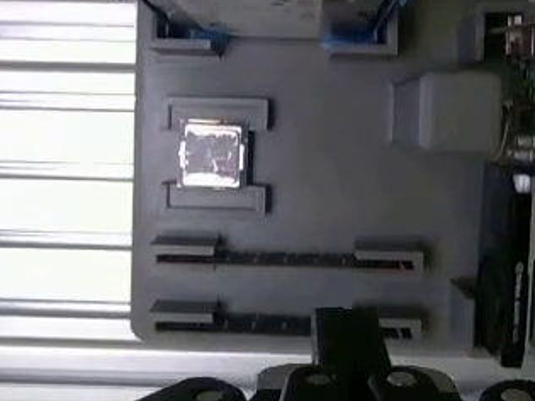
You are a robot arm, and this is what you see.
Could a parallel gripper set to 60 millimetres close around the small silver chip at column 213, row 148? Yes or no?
Yes
